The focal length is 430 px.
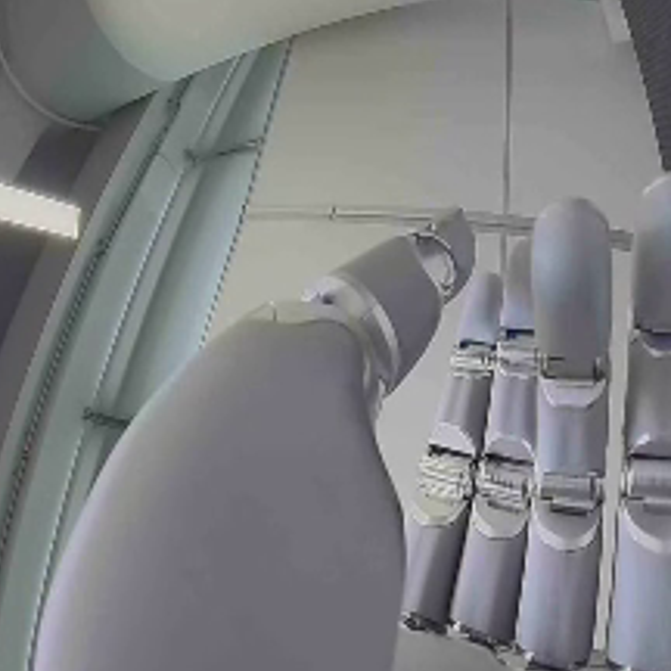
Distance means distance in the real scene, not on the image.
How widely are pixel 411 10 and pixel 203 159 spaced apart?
1.213m

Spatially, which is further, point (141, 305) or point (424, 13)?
point (141, 305)

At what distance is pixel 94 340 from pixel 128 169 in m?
0.609

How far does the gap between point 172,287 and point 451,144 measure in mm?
1252

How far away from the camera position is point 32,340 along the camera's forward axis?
133.5cm

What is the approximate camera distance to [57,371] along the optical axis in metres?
1.463

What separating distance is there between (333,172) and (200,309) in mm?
748

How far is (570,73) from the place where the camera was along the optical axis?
40.66 inches

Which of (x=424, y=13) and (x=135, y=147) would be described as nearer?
(x=424, y=13)

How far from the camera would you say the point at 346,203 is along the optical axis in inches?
46.35

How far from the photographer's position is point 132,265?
5.913 feet

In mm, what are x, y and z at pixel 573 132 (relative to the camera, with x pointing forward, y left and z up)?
(977, -624, 451)

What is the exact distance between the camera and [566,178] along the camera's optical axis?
0.948m

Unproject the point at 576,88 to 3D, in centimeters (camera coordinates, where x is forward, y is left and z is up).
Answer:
(101.2, -66.9, 58.0)

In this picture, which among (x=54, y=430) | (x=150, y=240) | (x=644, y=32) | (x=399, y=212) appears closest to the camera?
(x=644, y=32)

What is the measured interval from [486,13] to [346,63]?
19.46 inches

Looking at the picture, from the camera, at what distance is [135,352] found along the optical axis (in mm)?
1714

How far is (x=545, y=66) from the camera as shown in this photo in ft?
3.505

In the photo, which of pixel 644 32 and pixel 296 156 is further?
pixel 296 156

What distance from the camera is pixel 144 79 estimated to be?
4.859 ft

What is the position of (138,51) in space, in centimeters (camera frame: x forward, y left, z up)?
(136.2, 73.3, 84.8)

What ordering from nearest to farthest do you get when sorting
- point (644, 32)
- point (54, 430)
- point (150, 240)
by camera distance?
1. point (644, 32)
2. point (54, 430)
3. point (150, 240)

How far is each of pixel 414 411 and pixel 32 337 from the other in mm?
1369
